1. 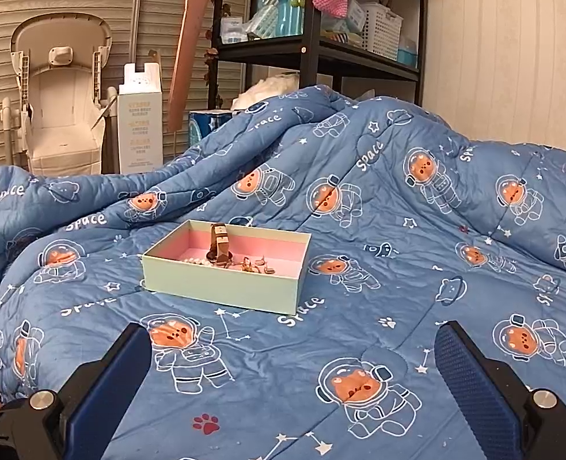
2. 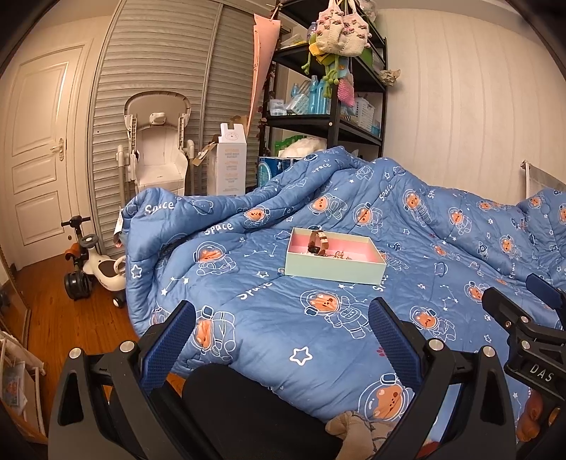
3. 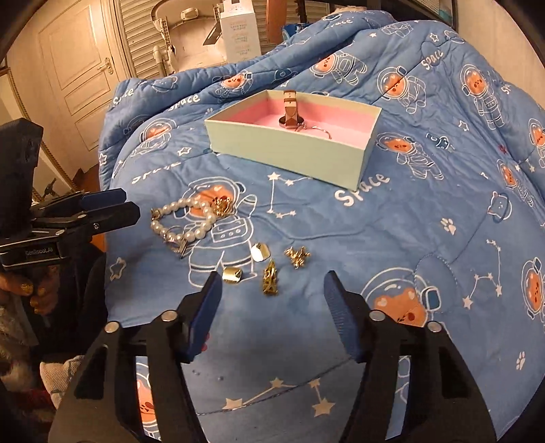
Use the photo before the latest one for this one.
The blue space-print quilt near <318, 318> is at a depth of 305mm.
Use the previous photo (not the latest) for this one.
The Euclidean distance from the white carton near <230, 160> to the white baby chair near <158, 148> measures 861mm.
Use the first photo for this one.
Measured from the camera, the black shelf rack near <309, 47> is 888mm away.
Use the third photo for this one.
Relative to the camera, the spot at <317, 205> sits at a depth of 191mm.
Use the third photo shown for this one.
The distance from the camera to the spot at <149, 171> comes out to 249mm.
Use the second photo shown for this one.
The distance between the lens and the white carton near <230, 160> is 759mm.
